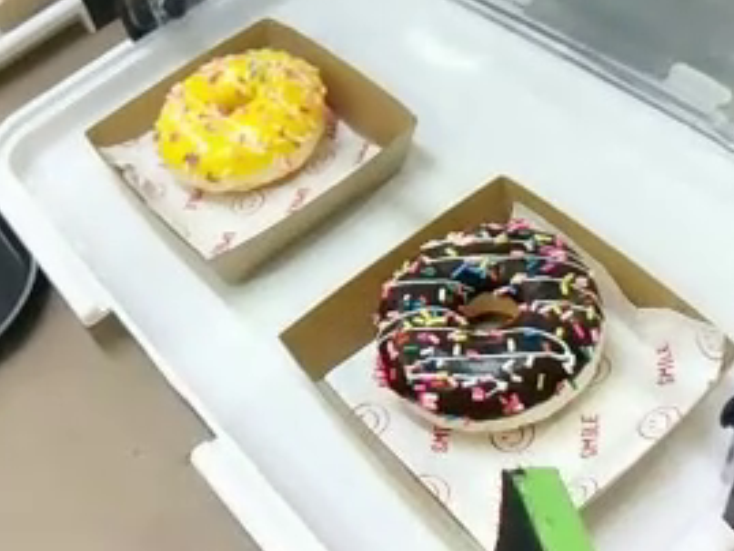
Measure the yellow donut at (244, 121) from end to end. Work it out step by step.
Actual size ≈ 9.0 cm
Opposite edges: (156, 120), (323, 120)
Size in the image = 323 - 156 = 167 px
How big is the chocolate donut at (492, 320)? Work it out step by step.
Actual size ≈ 8.9 cm
Opposite edges: (377, 325), (601, 325)
Size in the image = 601 - 377 = 224 px
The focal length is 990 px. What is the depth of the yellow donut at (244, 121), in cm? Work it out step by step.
Distance from the camera = focal length × actual size / size in the image = 990 × 9.0 / 167 = 53.4 cm
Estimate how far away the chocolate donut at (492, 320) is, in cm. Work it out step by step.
Distance from the camera = focal length × actual size / size in the image = 990 × 8.9 / 224 = 39.3 cm
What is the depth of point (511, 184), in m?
0.438
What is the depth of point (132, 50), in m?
0.596
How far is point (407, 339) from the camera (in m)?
0.385
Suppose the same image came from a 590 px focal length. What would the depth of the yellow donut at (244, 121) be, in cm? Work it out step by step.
Distance from the camera = focal length × actual size / size in the image = 590 × 9.0 / 167 = 31.8 cm
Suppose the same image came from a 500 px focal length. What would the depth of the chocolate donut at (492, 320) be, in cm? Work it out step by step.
Distance from the camera = focal length × actual size / size in the image = 500 × 8.9 / 224 = 19.9 cm
